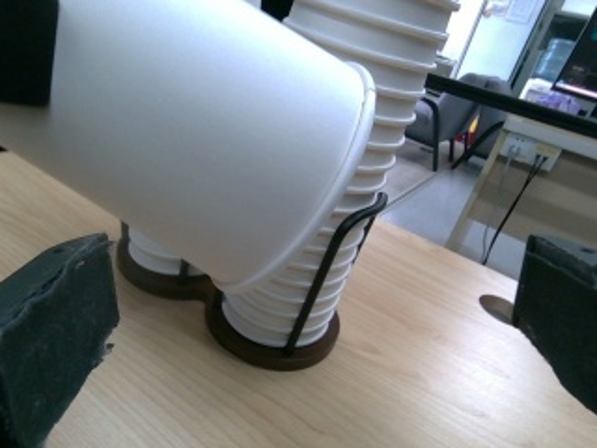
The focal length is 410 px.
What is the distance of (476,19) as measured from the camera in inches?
165.63

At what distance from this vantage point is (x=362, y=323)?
35.3 cm

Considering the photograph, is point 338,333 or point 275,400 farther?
point 338,333

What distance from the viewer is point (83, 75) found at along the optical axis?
0.286ft

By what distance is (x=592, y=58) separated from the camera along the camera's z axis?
59.09 inches

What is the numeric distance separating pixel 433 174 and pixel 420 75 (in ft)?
10.32

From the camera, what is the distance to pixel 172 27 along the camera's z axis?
0.306ft

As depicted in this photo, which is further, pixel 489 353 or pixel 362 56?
pixel 489 353

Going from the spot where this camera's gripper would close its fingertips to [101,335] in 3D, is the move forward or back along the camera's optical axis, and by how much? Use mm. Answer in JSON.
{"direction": "back", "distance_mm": 36}

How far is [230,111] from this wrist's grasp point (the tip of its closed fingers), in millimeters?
42

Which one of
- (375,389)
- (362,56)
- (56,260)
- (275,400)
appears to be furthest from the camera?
(375,389)

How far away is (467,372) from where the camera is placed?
332 mm

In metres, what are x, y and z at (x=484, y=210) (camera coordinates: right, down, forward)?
(0.693, -0.052, 1.544)

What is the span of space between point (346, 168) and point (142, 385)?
0.21 meters

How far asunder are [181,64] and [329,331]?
0.26m

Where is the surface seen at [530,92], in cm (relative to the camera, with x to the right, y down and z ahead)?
(231.1, -131.2, 412.1)

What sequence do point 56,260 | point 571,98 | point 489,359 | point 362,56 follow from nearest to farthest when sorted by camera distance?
point 56,260
point 362,56
point 489,359
point 571,98

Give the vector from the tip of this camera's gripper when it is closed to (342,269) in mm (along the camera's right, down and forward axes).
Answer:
(25, 24, 158)

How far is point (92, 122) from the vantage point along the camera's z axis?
92 mm

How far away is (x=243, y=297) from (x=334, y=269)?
6.6 centimetres

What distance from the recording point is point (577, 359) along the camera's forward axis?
73 millimetres

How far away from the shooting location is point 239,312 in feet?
0.93

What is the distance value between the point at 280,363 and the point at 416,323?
15.1cm

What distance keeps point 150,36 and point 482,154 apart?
3.79 m

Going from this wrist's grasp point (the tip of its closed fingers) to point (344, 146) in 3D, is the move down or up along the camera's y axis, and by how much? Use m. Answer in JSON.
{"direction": "up", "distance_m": 0.027}

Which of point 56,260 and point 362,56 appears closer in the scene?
point 56,260

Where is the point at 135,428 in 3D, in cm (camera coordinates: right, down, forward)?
(-9.1, 11.4, 22.0)
